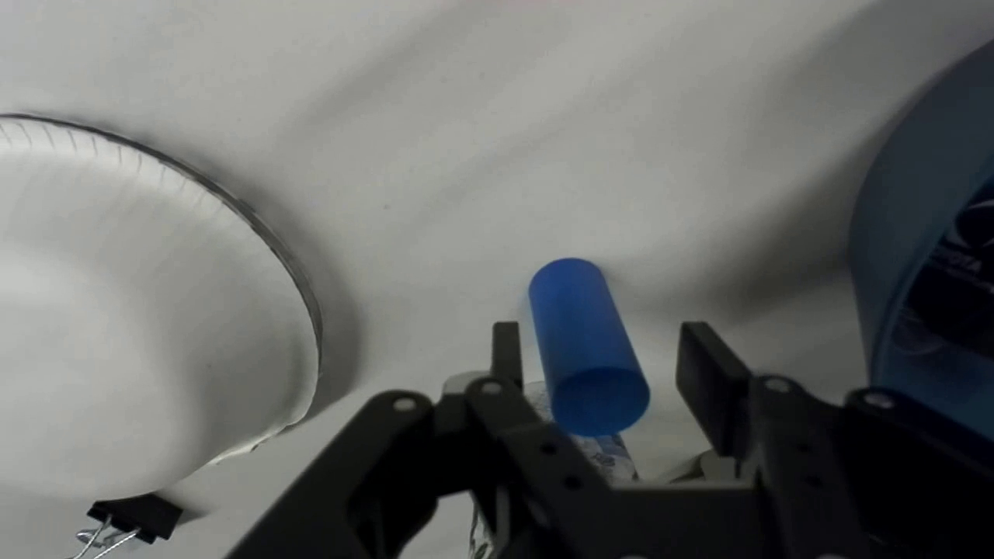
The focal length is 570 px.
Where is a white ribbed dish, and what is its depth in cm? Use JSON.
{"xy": [160, 344], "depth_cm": 16.6}
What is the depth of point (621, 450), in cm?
22.3
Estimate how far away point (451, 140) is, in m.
0.18
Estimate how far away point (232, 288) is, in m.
0.18
